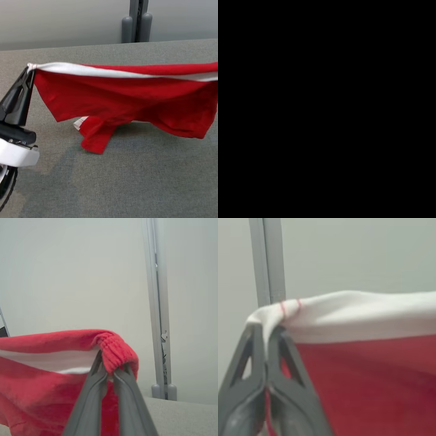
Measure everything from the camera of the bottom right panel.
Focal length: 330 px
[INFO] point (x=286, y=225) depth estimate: 68.6 cm
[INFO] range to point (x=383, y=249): 83.4 cm
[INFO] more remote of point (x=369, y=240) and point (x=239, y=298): point (x=369, y=240)
